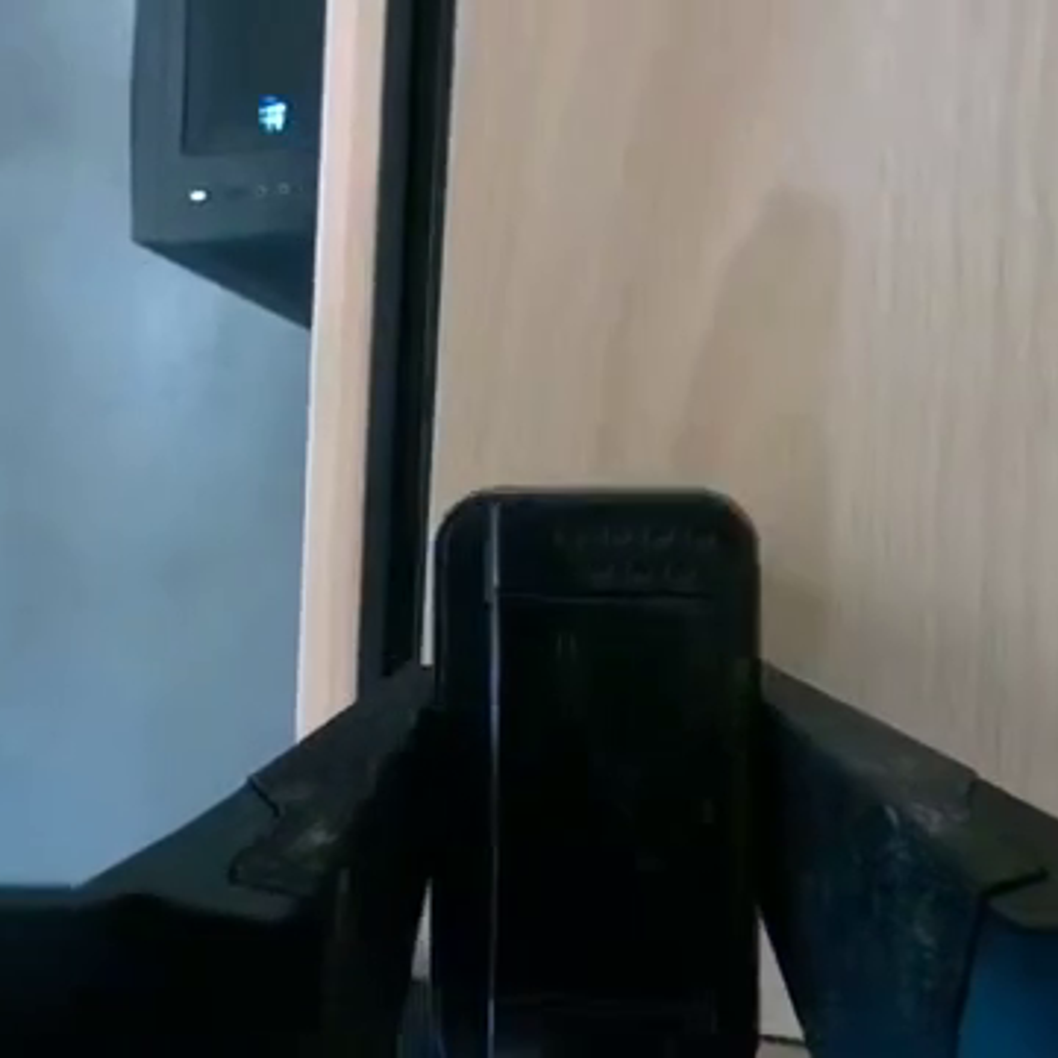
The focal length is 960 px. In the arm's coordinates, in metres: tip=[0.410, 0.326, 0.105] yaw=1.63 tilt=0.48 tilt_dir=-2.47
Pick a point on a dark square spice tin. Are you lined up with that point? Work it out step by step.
Dark square spice tin: at (595, 771)
Going straight down, the gripper lands at: (588, 702)
Offset right in the picture ~ 0.006 m
Offset up in the picture ~ -0.002 m
Picture right, in the arm's axes = (cos(yaw), sin(yaw)) = (cos(1.63), sin(1.63)) = (-0.059, 0.998)
Picture up, in the arm's axes = (-sin(yaw), cos(yaw)) = (-0.998, -0.059)
Move = offset right * picture right + offset up * picture up = 0.006 * (-0.059, 0.998) + (-0.002) * (-0.998, -0.059) = (0.002, 0.006) m
Target = tip + move = (0.410, 0.326) + (0.002, 0.006) = (0.412, 0.332) m
Length of the move = sqrt(0.002**2 + 0.006**2) = 0.006 m
Lined up (within 0.02 m)? 0.006 < 0.02, so yes
